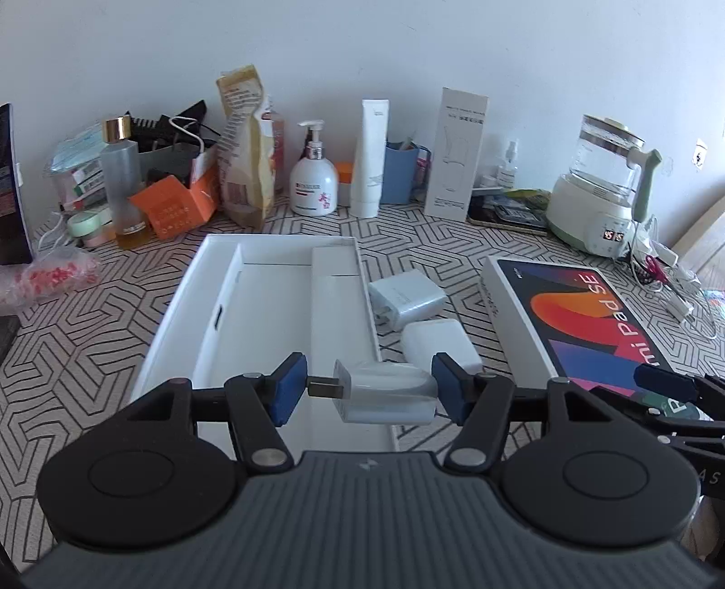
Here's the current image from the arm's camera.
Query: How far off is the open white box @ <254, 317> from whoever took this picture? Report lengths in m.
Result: 0.305 m
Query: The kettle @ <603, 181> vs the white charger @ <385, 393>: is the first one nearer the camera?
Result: no
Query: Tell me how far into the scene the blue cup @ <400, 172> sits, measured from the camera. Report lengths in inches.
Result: 21.4 in
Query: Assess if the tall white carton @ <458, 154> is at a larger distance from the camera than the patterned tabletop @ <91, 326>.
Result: yes
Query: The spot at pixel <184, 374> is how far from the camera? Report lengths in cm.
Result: 20.6 cm
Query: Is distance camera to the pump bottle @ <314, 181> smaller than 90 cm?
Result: yes
